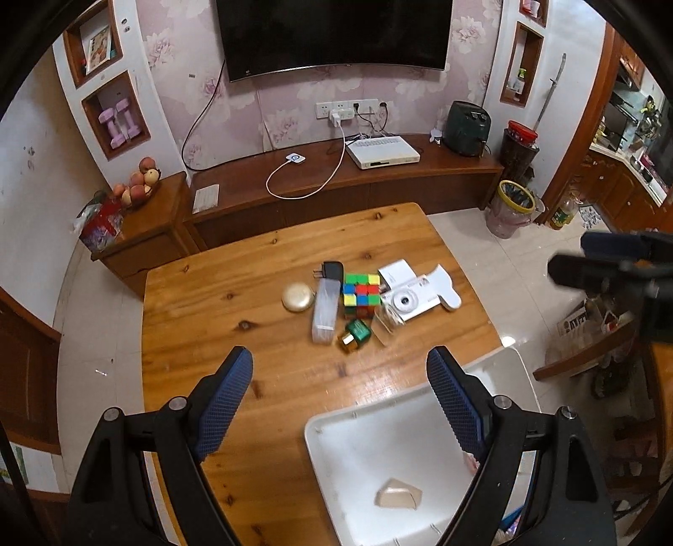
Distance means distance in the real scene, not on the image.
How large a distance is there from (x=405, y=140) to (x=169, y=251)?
1287mm

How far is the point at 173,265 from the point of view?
18.21 inches

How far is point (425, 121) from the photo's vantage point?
1.219 metres

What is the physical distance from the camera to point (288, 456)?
0.957ft

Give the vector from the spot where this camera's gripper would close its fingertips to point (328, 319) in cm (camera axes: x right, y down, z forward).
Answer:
(-1.2, 1.7, 21.4)

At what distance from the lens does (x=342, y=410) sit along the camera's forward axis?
0.264 m

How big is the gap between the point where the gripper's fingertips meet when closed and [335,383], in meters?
0.246

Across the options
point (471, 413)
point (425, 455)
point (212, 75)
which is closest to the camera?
point (471, 413)

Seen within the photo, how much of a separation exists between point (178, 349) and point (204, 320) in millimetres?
71

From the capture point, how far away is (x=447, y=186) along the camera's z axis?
1202mm

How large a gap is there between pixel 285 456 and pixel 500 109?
184.3 centimetres

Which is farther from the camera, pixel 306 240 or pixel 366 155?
pixel 366 155

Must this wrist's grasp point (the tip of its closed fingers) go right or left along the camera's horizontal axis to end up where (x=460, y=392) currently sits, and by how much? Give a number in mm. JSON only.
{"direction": "right", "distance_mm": 43}

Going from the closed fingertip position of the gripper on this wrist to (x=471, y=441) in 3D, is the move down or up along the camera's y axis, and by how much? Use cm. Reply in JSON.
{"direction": "down", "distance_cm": 1.7}

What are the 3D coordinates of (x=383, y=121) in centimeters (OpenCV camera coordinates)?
(24.5, -85.5, 117.4)

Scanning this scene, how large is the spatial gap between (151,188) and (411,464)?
1.242 metres

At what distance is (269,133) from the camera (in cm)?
109.1

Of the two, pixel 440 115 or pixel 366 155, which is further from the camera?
pixel 440 115

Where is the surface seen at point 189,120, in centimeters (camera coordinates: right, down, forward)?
(-68.5, -74.1, 87.6)

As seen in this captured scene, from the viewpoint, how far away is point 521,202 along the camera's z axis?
3.824 ft

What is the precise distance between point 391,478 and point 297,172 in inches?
43.99

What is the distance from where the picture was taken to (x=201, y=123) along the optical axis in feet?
3.001

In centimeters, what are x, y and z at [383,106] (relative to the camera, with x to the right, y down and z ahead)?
(24.1, -90.6, 110.5)

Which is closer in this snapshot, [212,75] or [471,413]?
[471,413]

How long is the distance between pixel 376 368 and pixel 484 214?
4.849ft

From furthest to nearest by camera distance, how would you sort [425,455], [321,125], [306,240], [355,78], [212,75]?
[321,125] → [355,78] → [212,75] → [306,240] → [425,455]

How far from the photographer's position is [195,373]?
0.352 m
